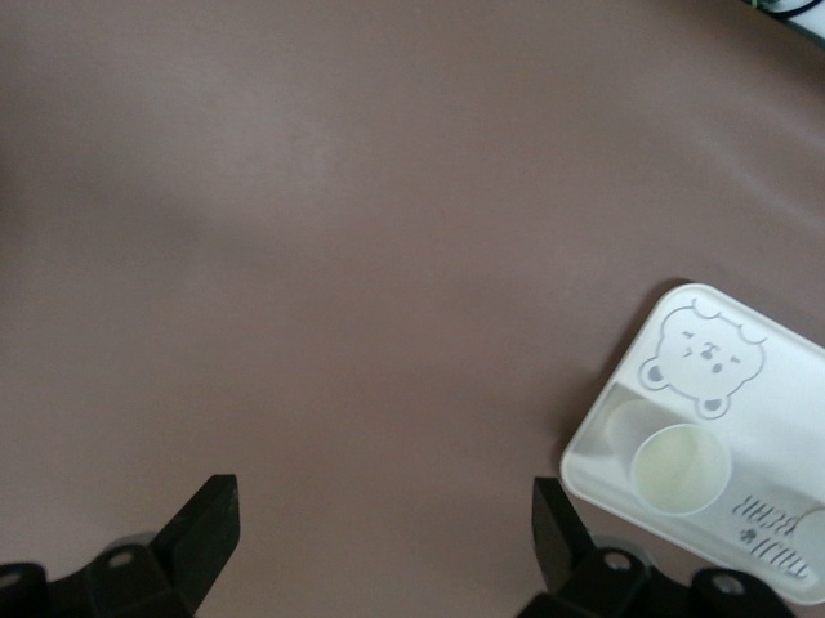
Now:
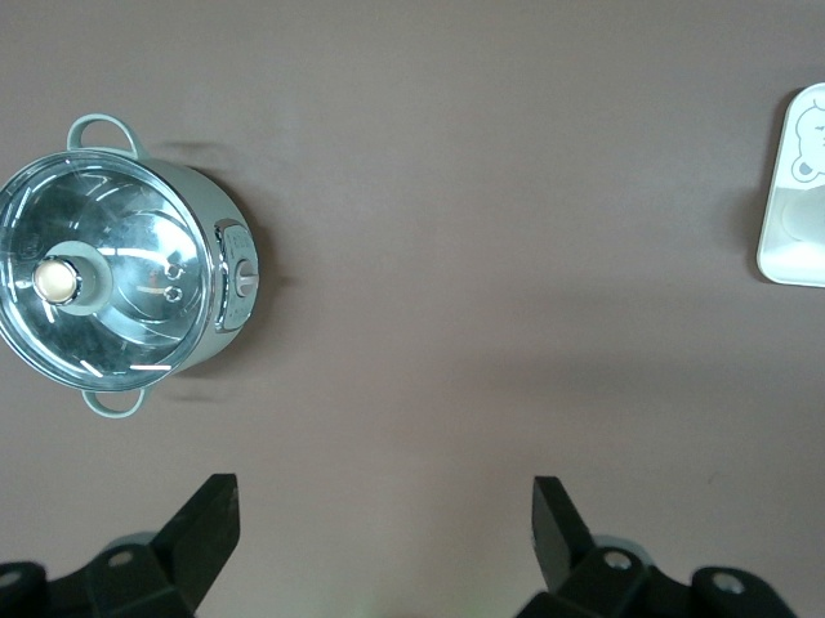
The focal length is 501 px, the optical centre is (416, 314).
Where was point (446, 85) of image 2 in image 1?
[267, 87]
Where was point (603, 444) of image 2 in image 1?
[314, 593]
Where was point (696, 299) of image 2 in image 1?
[480, 471]
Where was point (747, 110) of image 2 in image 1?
[618, 278]
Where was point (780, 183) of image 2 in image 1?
[622, 379]
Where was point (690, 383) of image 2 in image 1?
[438, 561]
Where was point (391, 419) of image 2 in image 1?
[63, 471]
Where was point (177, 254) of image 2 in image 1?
out of view
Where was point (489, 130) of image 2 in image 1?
[301, 168]
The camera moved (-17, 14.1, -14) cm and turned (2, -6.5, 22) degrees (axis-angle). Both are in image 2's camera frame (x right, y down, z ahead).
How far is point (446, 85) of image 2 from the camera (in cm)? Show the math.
Same point in image 1: (267, 87)
Lens distortion: small
With the camera's turn undone = (267, 87) rotated by (-2, 6.5, -22) degrees = (261, 173)
Parallax in x = 261 - 446 = -185 px
Pixels from centre = 261 - 416 = -155 px
Depth = (focal length * move right - pixels from centre * move ahead) / parallax = (501 * (-17) - (-155) * (-14)) / (-185) = (-8517 - 2170) / (-185) = -10687 / (-185) = 57.8 cm
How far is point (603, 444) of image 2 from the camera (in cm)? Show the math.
Same point in image 1: (314, 593)
Lens distortion: small
With the camera's turn undone = (314, 593) rotated by (-2, 6.5, -22) degrees = (486, 622)
Parallax in y = 622 - 444 = 178 px
Pixels from centre = 622 - 314 = 308 px
Depth = (focal length * move down - pixels from centre * move ahead) / parallax = (501 * 14.1 - 308 * (-14)) / 178 = (7064.1 - (-4312)) / 178 = 11376.1 / 178 = 63.9 cm
